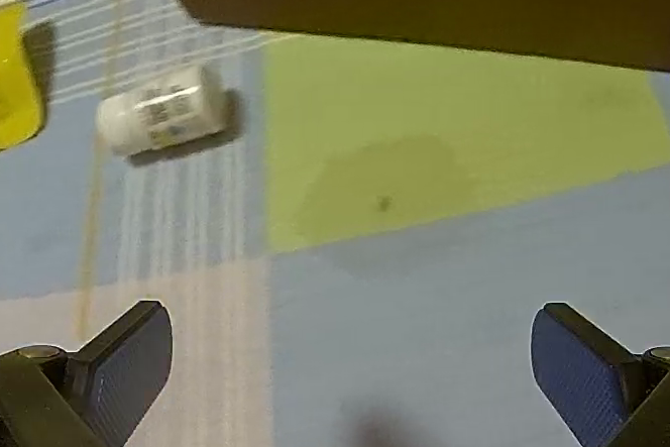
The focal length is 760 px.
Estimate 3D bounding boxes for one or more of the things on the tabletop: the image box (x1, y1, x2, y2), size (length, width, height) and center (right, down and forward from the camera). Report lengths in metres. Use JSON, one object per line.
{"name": "white pill bottle", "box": [97, 65, 230, 155], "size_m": [0.050, 0.020, 0.025], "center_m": [-0.067, -0.040, 0.292]}

